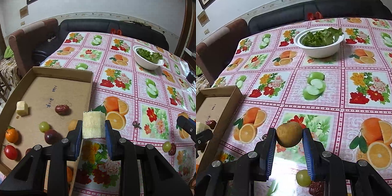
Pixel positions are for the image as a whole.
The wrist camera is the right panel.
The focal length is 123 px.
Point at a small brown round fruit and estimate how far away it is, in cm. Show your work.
Position in the image: (289, 134)
Edge pixels: (288, 121), (291, 147)
Apparent span = √((291 − 288)² + (147 − 121)²) = 26 px
Real span ≈ 2.5 cm
Depth = focal length × real span ÷ apparent span = 123 × 2.5 ÷ 26 = 11.8 cm
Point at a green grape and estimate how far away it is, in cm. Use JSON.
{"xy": [302, 177], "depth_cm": 13.7}
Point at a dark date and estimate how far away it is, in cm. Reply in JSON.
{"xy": [315, 189], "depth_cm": 12.3}
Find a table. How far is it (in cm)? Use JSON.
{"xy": [374, 102], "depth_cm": 19.0}
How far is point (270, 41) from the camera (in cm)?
46.9
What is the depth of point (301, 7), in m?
1.11
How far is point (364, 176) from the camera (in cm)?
5.2
